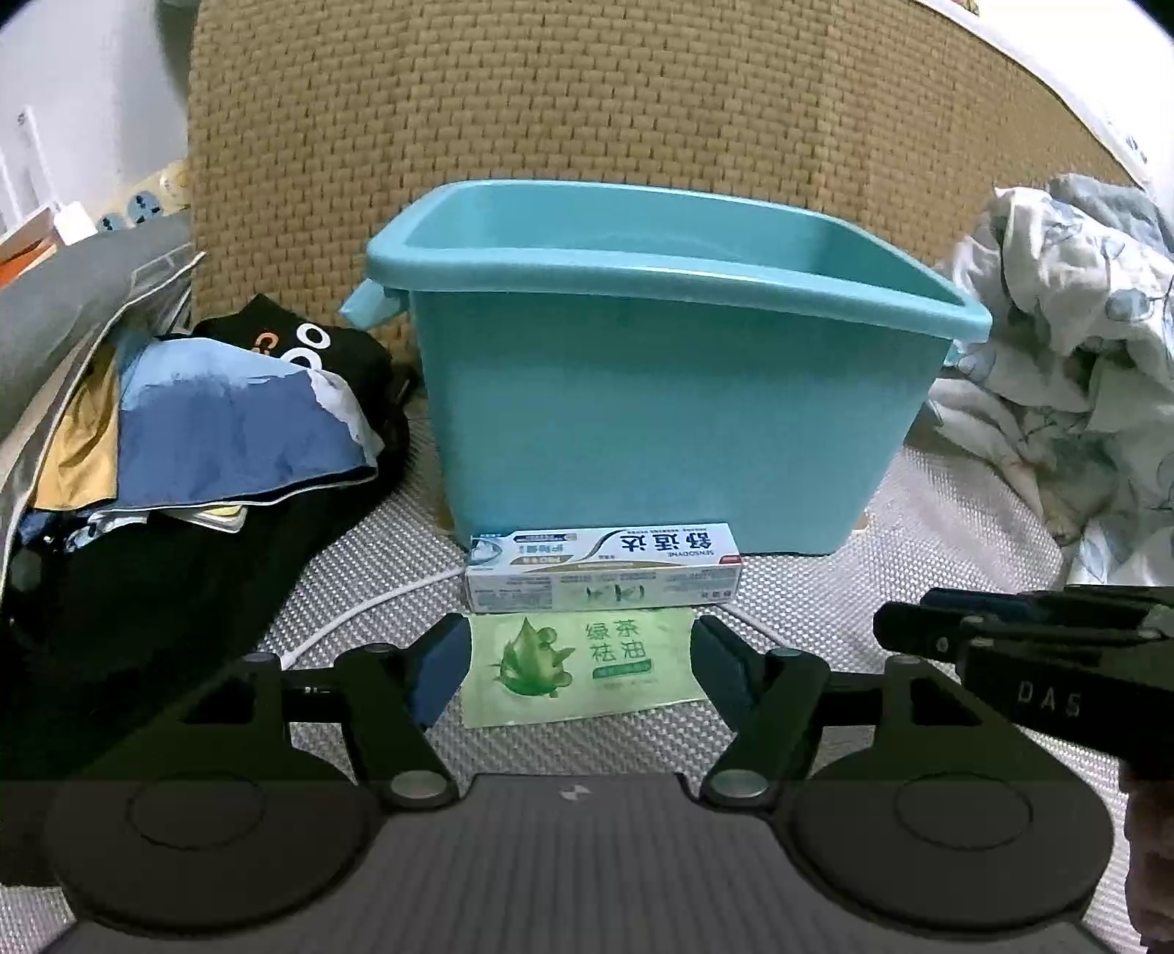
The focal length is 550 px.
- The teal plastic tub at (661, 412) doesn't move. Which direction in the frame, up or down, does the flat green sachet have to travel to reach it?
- up
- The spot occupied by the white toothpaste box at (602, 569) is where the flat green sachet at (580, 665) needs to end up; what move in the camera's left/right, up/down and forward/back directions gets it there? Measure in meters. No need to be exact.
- right by 0.01 meters, up by 0.04 meters, forward by 0.01 meters
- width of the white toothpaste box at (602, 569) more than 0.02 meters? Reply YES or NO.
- YES
